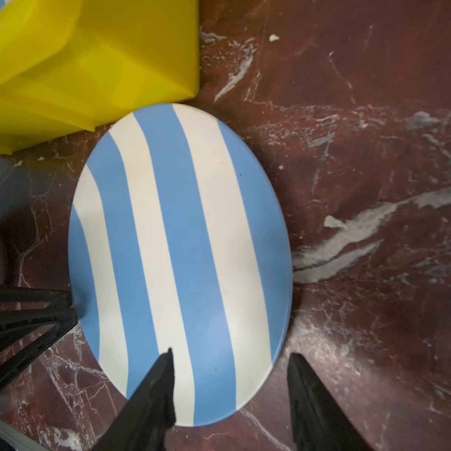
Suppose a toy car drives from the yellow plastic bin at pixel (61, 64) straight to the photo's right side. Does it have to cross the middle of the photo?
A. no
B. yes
B
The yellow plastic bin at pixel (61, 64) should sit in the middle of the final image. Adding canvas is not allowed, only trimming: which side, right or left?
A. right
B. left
A
